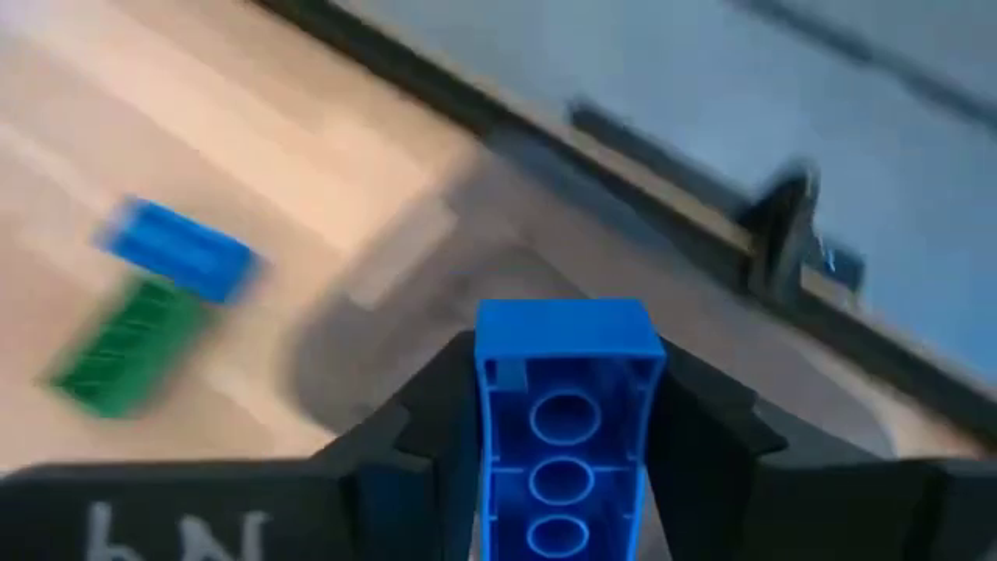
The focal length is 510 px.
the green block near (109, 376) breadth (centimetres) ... 3
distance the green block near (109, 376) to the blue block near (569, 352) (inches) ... 9
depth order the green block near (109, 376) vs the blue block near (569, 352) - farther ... green block
